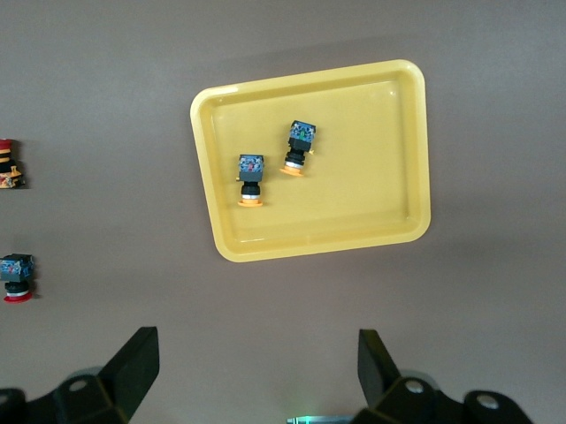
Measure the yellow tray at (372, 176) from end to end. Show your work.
True size ≈ 33.5 cm
Edge pixels: (202, 179), (427, 147)
Size in the image = √((427 - 202)² + (179 - 147)²) = 227 px
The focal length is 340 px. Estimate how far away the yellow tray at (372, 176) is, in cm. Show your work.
Depth = focal length · true size / size in the image = 340 · 33.5 / 227 = 50.2 cm
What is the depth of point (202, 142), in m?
0.498
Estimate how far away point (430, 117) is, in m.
0.509
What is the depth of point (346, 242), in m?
0.531
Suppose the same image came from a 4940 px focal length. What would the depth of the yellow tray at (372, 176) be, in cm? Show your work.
Depth = focal length · true size / size in the image = 4940 · 33.5 / 227 = 729.0 cm
